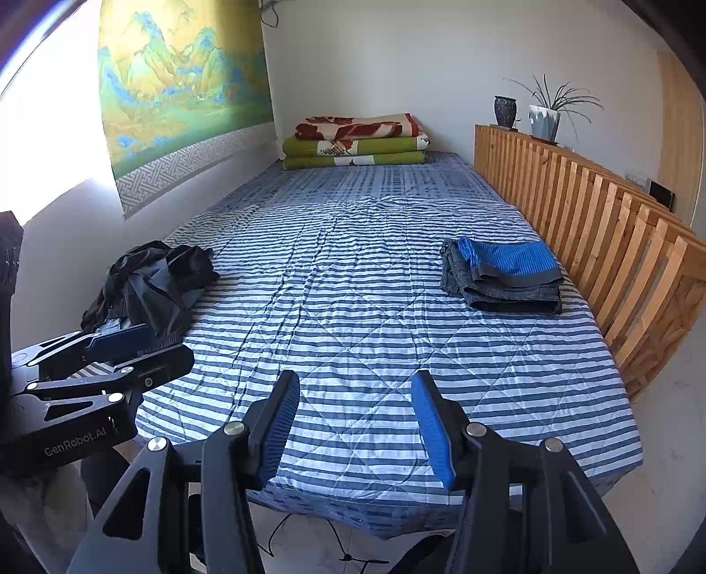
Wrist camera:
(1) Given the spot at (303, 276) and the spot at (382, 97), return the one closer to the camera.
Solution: the spot at (303, 276)
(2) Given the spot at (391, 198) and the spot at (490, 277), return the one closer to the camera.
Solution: the spot at (490, 277)
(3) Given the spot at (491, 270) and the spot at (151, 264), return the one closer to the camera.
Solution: the spot at (491, 270)
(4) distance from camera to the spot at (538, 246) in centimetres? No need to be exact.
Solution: 42 cm
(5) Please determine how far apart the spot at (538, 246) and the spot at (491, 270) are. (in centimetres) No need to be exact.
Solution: 15 cm
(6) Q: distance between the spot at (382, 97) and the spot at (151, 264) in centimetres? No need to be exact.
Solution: 156 cm
